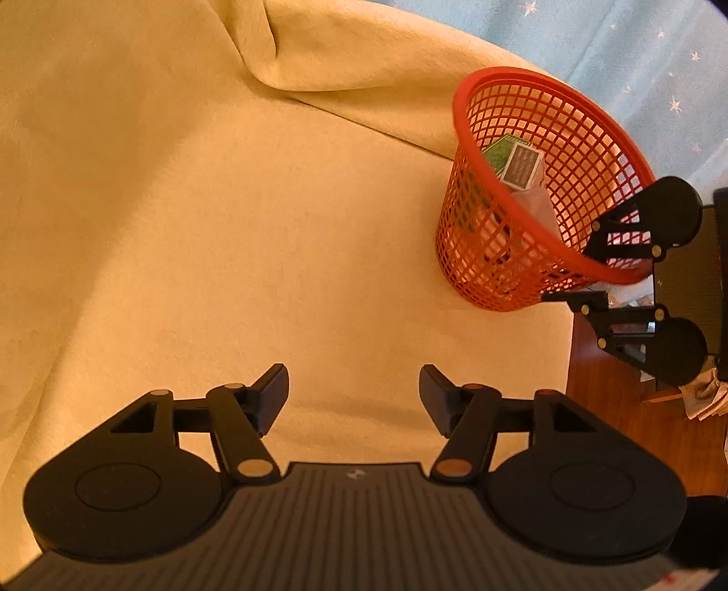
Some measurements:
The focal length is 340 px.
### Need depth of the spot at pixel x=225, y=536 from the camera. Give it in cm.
4.2 centimeters

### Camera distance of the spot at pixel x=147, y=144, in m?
0.328 meters

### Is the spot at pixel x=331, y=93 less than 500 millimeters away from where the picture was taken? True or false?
true

